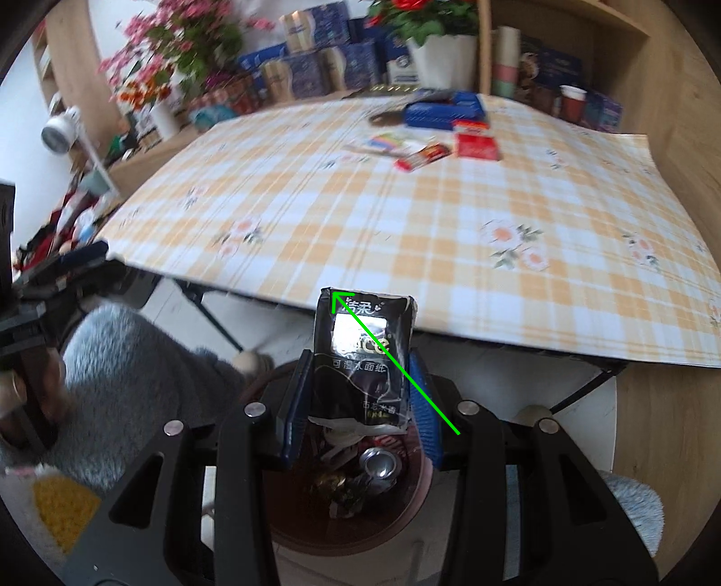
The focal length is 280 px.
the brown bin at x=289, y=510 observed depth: 29.2 cm
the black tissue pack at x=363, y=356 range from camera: 11.8 cm
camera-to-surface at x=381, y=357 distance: 11.7 cm
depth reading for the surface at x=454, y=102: 39.8 cm
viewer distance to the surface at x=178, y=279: 25.9 cm
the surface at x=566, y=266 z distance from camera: 19.9 cm
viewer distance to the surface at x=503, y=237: 22.8 cm
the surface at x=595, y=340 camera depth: 15.5 cm
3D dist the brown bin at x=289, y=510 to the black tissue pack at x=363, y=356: 34.9 cm
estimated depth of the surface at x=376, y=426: 10.9 cm
